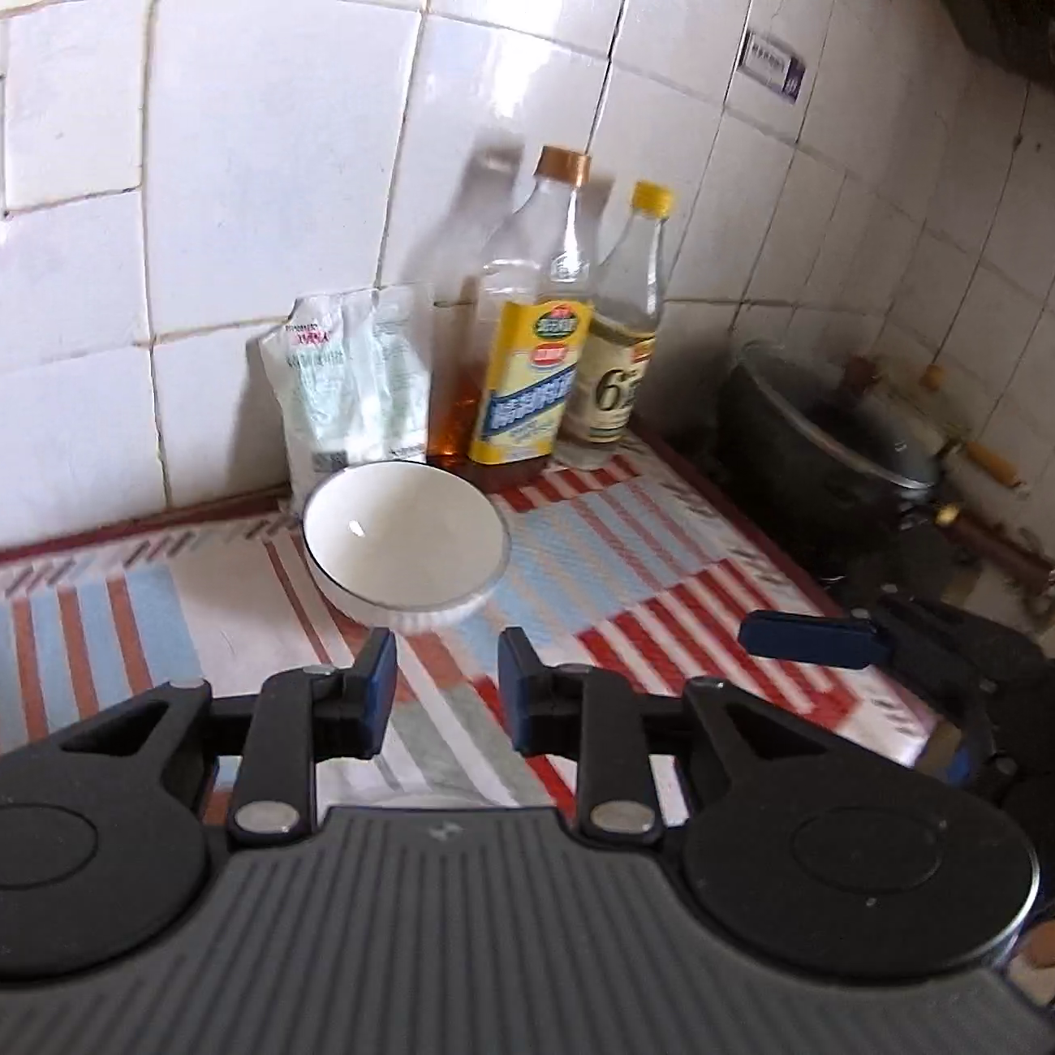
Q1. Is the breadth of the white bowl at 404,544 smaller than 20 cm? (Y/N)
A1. Y

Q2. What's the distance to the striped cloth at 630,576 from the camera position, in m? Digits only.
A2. 0.427

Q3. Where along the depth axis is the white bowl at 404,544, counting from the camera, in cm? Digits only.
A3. 37.7

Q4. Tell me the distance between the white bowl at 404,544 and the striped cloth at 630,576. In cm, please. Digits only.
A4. 17.1

